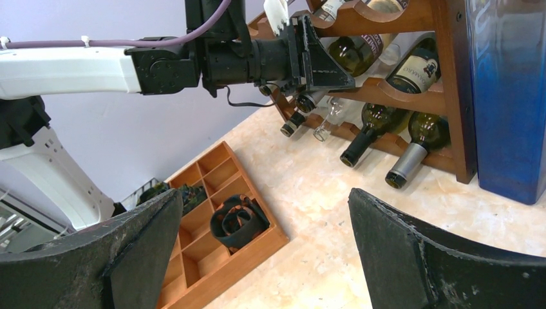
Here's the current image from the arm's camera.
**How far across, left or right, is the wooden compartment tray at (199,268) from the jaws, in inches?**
The off-center distance of the wooden compartment tray at (199,268) from the gripper centerline is 5.1 inches left.

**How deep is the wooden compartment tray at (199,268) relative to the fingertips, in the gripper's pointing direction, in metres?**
Along the gripper's pointing direction, the wooden compartment tray at (199,268) lies ahead of the fingertips by 0.090 metres.

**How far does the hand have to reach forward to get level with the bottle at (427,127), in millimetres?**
The approach-axis offset between the TCP and the bottle at (427,127) is 218 millimetres.

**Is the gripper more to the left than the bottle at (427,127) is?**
yes

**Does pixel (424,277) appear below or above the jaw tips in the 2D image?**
Pixel (424,277) appears below the jaw tips in the 2D image.

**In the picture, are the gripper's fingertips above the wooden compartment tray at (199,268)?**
Yes.

